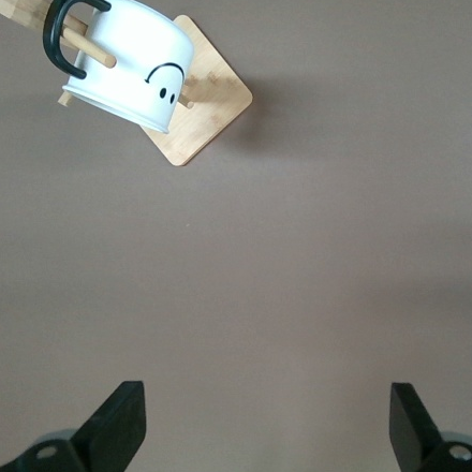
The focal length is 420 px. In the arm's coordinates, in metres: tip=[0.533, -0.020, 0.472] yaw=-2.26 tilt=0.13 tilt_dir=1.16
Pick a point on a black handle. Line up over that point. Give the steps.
Black handle: at (62, 2)
Where the gripper would land: (325, 249)
Error right in the image ≈ -0.177 m
Error up in the image ≈ 0.230 m
Image right, in the arm's axes = (cos(yaw), sin(yaw)) = (cos(-2.26), sin(-2.26)) = (-0.636, -0.772)
Image up, in the arm's axes = (-sin(yaw), cos(yaw)) = (0.772, -0.636)
Move = error right * image right + error up * image up = -0.177 * (-0.636, -0.772) + 0.230 * (0.772, -0.636) = (0.290, -0.010) m
Goal = tip + move = (0.533, -0.020) + (0.290, -0.010) = (0.823, -0.030) m
Distance to move = sqrt(0.290^2 + (-0.010)^2) = 0.290 m
Lined up before moving (within 0.02 m)? 0.290 >= 0.02, so no
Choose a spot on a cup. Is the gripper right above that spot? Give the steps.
Cup: at (138, 90)
Where the gripper would land: (325, 249)
Error right in the image ≈ -0.139 m
Error up in the image ≈ 0.172 m
Image right, in the arm's axes = (cos(yaw), sin(yaw)) = (cos(-2.26), sin(-2.26)) = (-0.636, -0.772)
Image up, in the arm's axes = (-sin(yaw), cos(yaw)) = (0.772, -0.636)
Move = error right * image right + error up * image up = -0.139 * (-0.636, -0.772) + 0.172 * (0.772, -0.636) = (0.221, -0.002) m
Goal = tip + move = (0.533, -0.020) + (0.221, -0.002) = (0.754, -0.022) m
Distance to move = sqrt(0.221^2 + (-0.002)^2) = 0.221 m
Lined up (within 0.02 m)? 0.221 >= 0.02, so no
